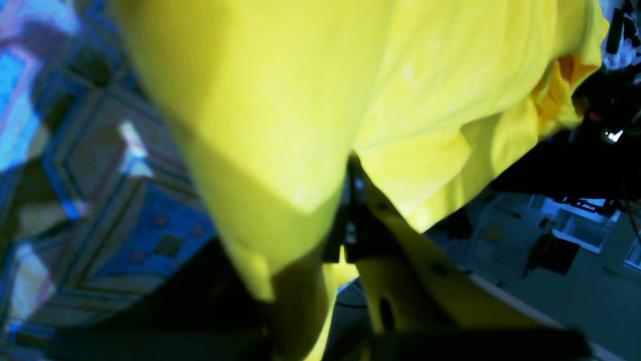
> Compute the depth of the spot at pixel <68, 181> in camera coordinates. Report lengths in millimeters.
68 mm
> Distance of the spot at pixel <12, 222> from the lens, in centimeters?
6 cm
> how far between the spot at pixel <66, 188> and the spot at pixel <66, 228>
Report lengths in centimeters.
1 cm
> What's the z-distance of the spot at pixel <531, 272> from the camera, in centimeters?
208 cm
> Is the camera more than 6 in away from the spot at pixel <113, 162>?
no
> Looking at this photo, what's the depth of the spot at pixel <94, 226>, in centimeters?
8 cm
